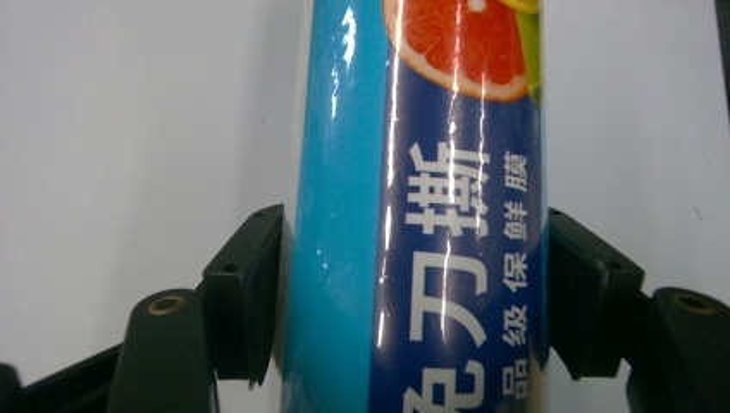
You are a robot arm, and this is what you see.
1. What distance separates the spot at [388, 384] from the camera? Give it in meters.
0.058 meters
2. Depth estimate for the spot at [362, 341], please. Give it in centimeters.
6.1 centimeters
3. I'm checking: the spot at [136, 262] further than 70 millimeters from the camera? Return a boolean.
true
